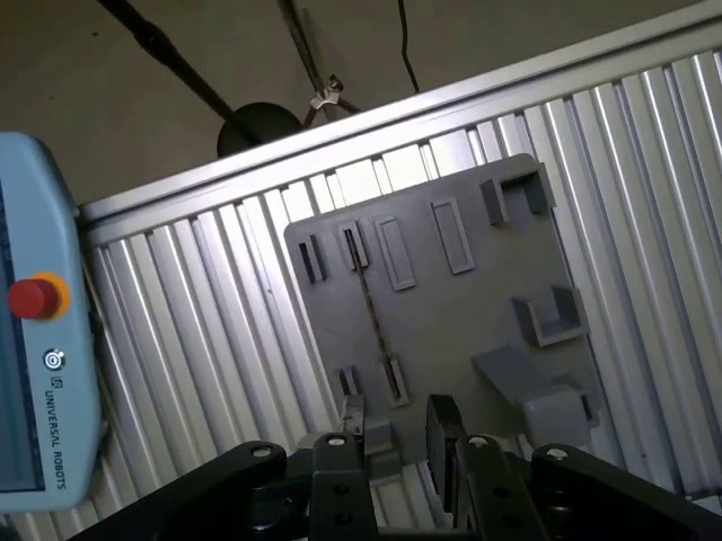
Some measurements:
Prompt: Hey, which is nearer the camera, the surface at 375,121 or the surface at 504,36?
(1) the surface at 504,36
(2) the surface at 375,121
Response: (2) the surface at 375,121

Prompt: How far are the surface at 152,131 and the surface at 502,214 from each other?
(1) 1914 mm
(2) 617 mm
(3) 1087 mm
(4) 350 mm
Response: (3) 1087 mm

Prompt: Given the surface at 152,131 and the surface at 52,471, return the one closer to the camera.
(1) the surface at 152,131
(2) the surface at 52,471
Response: (2) the surface at 52,471

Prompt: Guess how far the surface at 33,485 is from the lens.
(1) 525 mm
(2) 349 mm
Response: (2) 349 mm

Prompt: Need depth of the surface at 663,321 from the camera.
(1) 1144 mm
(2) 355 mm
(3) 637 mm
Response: (2) 355 mm

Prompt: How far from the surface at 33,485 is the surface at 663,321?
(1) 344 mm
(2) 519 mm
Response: (2) 519 mm

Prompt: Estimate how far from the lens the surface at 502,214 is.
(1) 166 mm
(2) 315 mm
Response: (2) 315 mm

